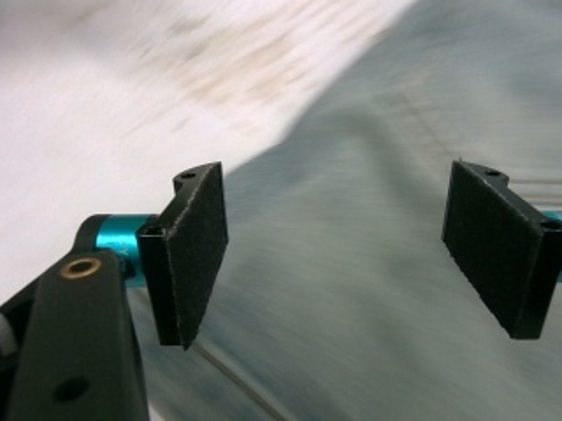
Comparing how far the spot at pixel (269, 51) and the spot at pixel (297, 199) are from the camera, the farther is the spot at pixel (269, 51).
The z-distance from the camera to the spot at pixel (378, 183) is 15.0 centimetres.
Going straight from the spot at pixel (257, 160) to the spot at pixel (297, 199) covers 2.7 centimetres.
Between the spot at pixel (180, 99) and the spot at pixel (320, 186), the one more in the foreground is the spot at pixel (320, 186).
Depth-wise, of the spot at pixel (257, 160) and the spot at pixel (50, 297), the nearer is the spot at pixel (50, 297).
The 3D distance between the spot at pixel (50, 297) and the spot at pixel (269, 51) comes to 17.3 centimetres.
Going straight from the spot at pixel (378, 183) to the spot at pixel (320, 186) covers 2.3 centimetres.
